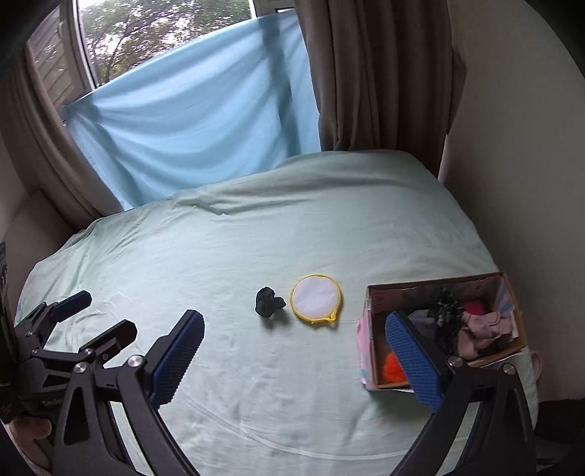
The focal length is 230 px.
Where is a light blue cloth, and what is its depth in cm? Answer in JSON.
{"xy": [197, 121], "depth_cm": 75.1}
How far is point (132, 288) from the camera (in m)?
0.532
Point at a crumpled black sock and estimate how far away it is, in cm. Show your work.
Position in the image: (269, 301)
Opposite edges: (255, 310), (274, 296)
Size in the image = √((274 − 255)² + (310 − 296)²) = 24 px
True size ≈ 4.6 cm
Distance from the camera = focal length × true size / size in the image = 230 × 4.6 / 24 = 44.1 cm
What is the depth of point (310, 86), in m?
0.708
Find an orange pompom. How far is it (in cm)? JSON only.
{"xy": [393, 369], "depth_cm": 26.1}
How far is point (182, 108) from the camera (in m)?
0.694
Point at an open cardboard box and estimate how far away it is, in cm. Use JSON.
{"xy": [370, 341], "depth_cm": 27.8}
